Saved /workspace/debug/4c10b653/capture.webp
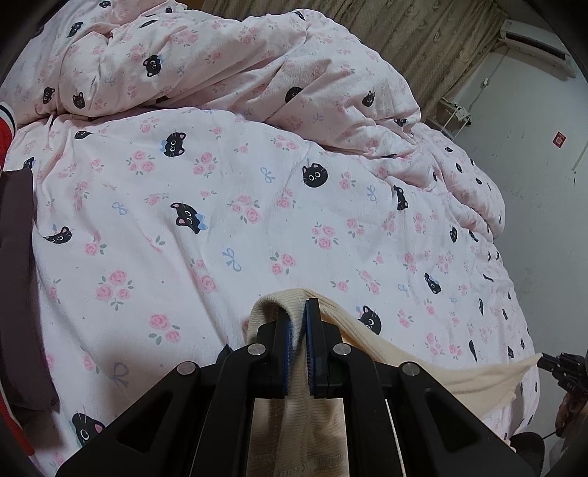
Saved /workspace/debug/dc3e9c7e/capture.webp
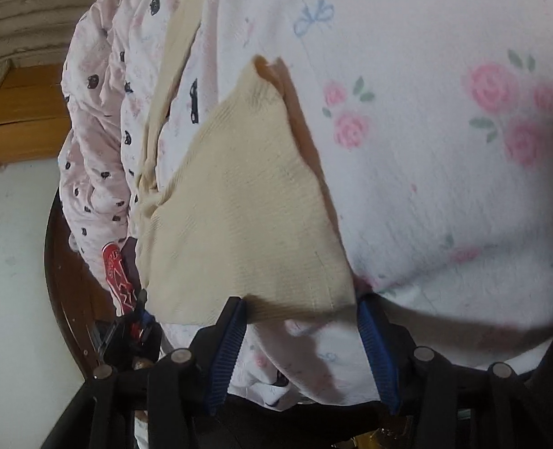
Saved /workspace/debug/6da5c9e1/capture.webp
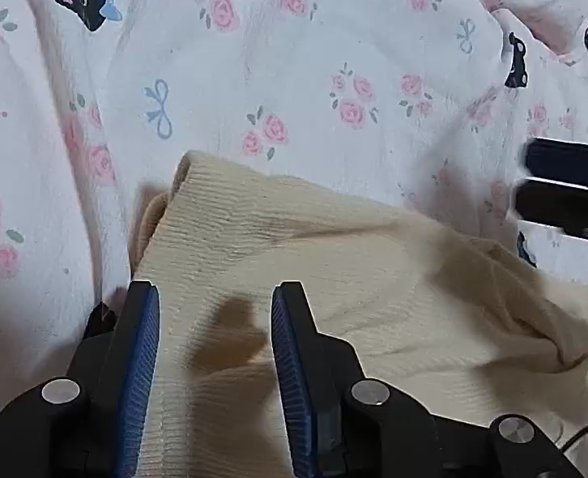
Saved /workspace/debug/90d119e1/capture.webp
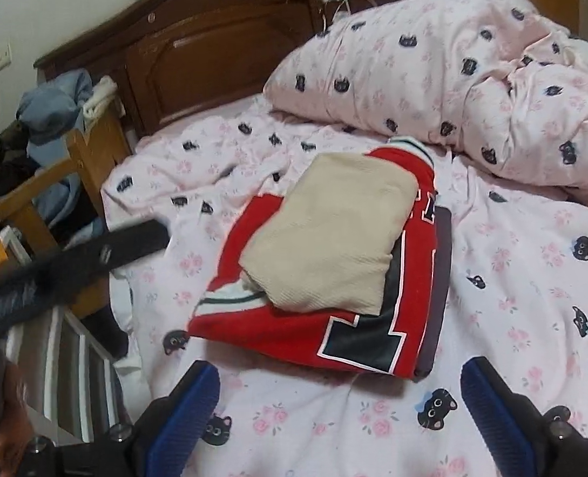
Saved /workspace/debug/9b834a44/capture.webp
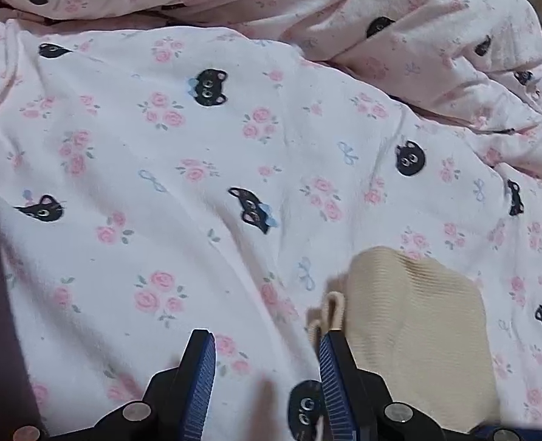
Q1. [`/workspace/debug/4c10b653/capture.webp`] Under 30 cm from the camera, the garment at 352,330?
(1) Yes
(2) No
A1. 1

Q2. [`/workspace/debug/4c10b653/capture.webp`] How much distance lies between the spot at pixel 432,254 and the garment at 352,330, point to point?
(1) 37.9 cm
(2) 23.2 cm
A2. 2

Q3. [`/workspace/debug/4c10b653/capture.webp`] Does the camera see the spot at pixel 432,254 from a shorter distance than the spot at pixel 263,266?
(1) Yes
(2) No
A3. 2

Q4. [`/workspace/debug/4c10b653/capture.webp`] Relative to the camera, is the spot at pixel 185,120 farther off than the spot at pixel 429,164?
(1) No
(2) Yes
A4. 1

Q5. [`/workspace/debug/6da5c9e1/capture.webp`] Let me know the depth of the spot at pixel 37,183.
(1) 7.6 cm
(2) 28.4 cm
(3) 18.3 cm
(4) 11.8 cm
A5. 4

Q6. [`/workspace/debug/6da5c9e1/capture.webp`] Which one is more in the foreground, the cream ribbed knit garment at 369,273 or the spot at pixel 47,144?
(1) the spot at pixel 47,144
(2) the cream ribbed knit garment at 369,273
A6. 1

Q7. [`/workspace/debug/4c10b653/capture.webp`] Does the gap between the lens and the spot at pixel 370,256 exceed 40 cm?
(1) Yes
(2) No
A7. 2

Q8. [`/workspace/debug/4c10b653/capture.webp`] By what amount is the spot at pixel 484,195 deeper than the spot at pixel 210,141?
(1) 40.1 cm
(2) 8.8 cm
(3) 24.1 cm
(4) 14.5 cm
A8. 3

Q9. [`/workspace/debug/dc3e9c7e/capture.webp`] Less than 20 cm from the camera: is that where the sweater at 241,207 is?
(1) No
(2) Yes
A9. 2

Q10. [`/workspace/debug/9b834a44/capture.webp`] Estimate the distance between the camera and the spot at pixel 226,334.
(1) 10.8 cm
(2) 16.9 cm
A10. 2

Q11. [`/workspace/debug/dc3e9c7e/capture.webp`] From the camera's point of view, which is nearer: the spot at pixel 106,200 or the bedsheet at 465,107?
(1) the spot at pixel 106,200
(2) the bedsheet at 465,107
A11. 2

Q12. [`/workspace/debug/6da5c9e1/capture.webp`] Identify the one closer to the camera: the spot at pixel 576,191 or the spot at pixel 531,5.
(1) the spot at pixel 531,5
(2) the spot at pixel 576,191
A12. 2

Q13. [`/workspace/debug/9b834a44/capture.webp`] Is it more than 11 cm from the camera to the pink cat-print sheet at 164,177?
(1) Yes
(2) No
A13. 1

